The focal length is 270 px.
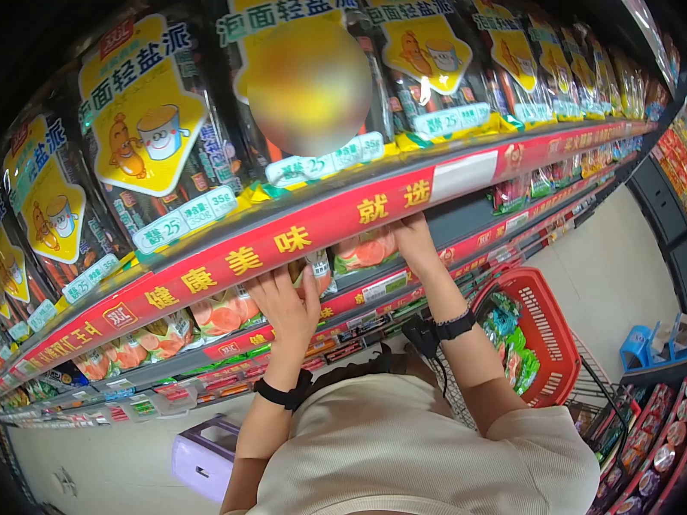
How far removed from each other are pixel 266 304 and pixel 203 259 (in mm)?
173

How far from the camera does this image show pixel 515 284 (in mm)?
704

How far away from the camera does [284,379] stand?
340 mm

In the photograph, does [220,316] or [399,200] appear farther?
[220,316]

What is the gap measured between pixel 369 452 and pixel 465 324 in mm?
223

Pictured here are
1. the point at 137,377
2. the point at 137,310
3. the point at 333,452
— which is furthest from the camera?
the point at 137,377

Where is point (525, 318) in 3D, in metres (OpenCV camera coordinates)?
(0.603, 0.202, 0.711)

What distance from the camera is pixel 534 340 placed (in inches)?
27.57

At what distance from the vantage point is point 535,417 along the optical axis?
0.622ft

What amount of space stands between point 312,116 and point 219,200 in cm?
8.0

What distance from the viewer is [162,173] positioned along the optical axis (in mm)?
129

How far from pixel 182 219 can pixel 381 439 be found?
0.24 metres

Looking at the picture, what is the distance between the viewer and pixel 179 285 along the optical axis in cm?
17.9

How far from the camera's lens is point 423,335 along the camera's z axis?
37.1cm

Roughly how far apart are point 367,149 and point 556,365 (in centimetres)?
93.4

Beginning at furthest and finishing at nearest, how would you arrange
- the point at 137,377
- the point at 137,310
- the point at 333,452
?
the point at 137,377 > the point at 333,452 > the point at 137,310

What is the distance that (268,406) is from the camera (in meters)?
0.33

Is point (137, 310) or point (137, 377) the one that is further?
point (137, 377)

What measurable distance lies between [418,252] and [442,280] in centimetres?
5.3

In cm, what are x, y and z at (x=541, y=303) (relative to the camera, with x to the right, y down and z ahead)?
(59.3, 13.7, 62.1)

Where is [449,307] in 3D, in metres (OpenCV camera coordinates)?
(0.150, 0.072, 0.351)

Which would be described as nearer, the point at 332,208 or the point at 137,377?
the point at 332,208

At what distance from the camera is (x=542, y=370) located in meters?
0.66
